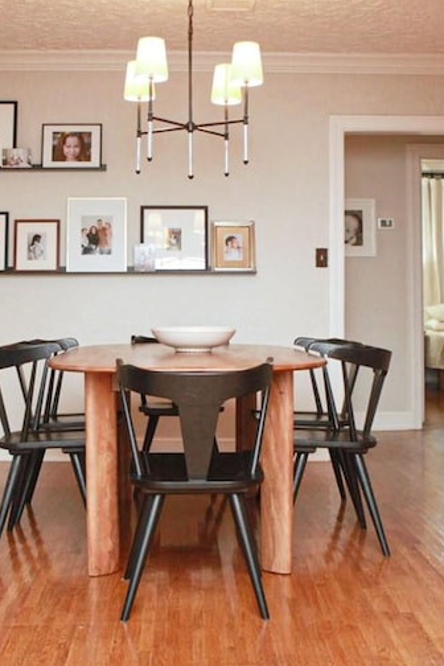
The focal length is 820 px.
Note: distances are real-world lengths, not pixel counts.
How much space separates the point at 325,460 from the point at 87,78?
9.07 feet

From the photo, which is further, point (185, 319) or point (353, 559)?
point (185, 319)

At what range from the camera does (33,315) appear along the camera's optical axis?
5.04 metres

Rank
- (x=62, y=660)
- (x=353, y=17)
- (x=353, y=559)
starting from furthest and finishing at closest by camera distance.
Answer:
(x=353, y=17) → (x=353, y=559) → (x=62, y=660)

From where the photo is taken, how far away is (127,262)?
16.5ft

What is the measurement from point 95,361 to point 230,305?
7.13 ft

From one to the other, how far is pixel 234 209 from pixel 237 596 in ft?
9.50

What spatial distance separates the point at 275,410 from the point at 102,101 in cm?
281

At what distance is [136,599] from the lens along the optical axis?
2.65 metres

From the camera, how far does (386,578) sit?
2.86 metres

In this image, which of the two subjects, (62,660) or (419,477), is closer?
(62,660)

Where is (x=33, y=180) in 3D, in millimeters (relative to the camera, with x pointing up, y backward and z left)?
(940, -5011, 1161)

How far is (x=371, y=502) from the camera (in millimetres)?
3151

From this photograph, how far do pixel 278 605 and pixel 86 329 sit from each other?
9.20 ft

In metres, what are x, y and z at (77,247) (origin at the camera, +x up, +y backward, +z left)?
(0.52, -5.02, 0.89)

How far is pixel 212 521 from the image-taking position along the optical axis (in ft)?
11.7

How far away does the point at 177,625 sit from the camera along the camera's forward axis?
2.42 metres

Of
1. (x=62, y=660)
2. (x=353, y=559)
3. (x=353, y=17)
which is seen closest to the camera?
(x=62, y=660)

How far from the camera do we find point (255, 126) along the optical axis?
16.7 ft

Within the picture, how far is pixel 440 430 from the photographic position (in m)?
6.31

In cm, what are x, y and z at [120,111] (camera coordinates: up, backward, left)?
(136, -502, 62)

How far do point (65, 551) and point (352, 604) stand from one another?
3.73 feet

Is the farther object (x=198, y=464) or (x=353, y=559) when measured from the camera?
(x=353, y=559)
